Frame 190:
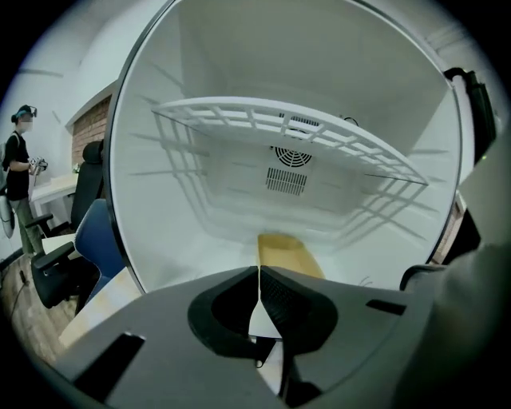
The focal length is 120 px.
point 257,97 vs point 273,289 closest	Point 273,289.
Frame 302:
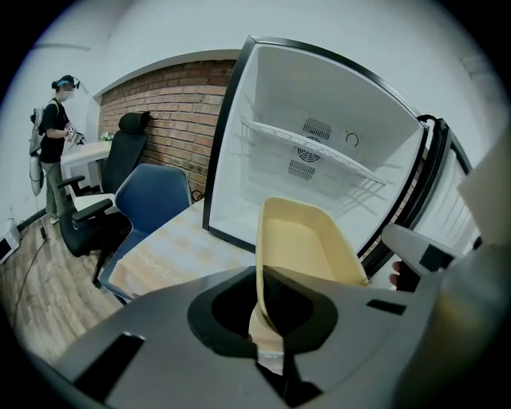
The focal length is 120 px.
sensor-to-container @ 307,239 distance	0.177 m.
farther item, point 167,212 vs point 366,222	Point 167,212.
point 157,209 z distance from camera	0.553 m.
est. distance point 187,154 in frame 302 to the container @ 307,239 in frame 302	0.841 m.
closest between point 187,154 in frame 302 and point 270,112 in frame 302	Point 270,112 in frame 302.
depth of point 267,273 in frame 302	0.095 m.
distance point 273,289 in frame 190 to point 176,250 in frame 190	0.216 m.
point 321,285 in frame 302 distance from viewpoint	0.065 m.
